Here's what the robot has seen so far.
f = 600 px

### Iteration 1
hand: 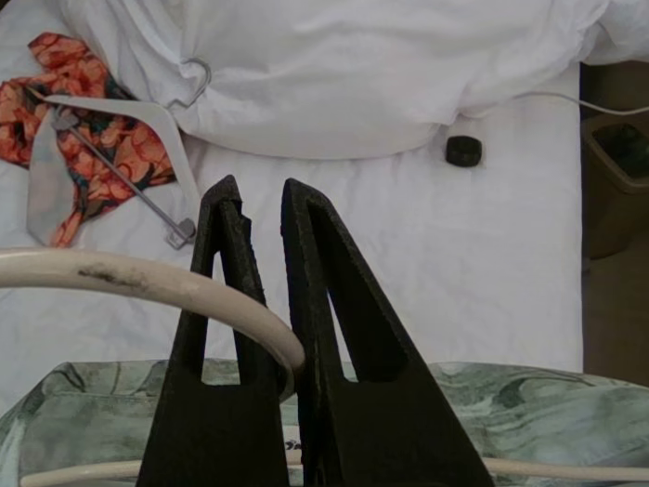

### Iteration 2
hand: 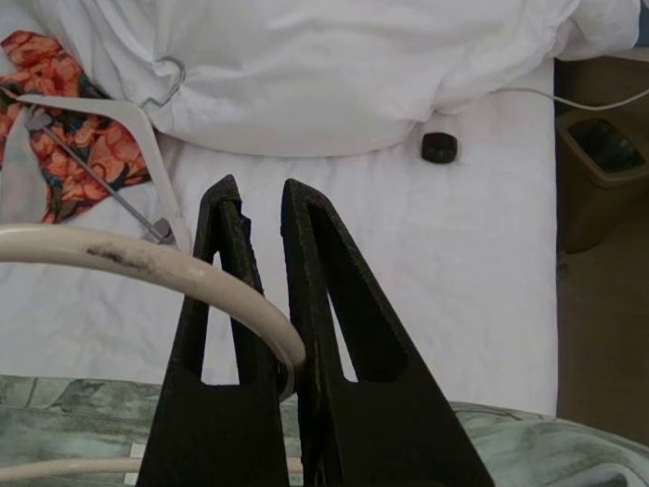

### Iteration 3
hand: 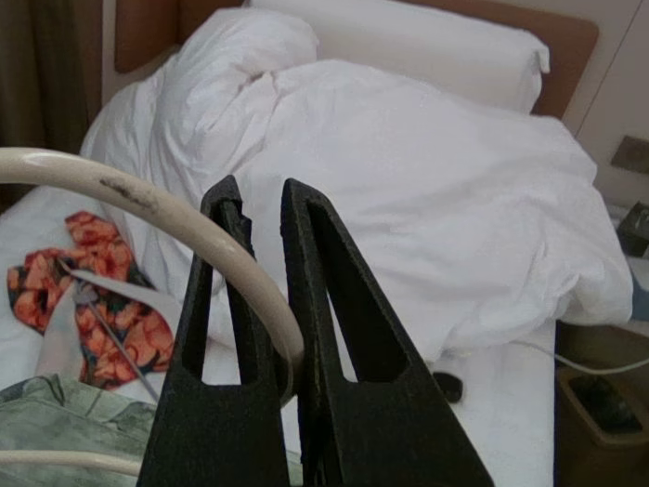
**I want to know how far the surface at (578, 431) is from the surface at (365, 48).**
Around 1.025 m.

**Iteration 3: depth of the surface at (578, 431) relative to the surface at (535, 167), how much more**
Around 0.377 m.

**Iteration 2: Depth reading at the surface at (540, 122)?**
Around 1.095 m.

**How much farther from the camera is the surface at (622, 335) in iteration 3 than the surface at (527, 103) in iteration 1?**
0.348 m.

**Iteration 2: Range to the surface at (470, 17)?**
Around 0.898 m.

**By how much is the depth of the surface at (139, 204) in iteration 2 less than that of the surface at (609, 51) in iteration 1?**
0.177 m.

